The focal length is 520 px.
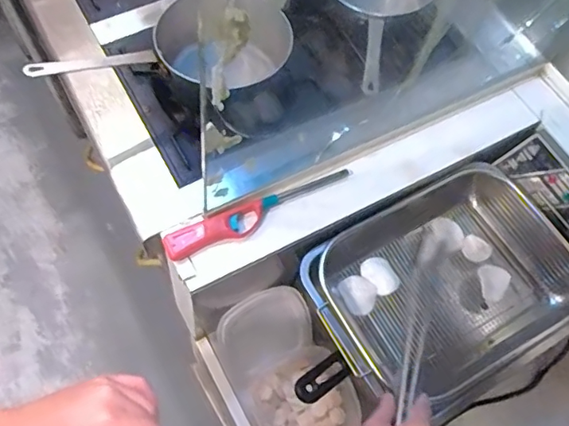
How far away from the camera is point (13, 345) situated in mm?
1428

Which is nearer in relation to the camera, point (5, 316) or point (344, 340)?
point (344, 340)

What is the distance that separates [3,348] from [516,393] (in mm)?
1299

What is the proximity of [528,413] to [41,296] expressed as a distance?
125.9 cm

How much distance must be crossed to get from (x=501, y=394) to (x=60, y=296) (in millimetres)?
1161

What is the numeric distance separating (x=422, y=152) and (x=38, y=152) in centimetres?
135.2

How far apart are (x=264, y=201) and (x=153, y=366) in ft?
2.526

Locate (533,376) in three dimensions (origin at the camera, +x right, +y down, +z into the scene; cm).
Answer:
(42.0, 27.7, 90.6)

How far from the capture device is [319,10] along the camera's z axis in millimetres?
808

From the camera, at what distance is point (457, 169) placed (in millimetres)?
776

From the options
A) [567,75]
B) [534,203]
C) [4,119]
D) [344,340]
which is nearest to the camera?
[344,340]

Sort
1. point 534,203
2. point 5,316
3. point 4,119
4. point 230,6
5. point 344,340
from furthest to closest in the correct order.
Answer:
point 4,119, point 5,316, point 534,203, point 344,340, point 230,6

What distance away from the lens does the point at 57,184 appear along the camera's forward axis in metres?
1.590

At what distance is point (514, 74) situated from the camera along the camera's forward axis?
2.774 ft

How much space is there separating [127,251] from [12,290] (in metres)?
0.383

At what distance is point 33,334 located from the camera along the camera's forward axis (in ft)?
4.718

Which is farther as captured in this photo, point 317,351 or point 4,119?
point 4,119

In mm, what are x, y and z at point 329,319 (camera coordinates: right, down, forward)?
(57, 137, 670)

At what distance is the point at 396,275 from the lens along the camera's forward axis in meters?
0.737

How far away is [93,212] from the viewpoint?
1526mm

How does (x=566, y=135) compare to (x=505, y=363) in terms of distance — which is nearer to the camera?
(x=505, y=363)

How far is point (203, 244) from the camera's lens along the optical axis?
65.6 cm

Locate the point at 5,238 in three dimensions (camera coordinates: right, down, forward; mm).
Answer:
(-868, 80, 1568)
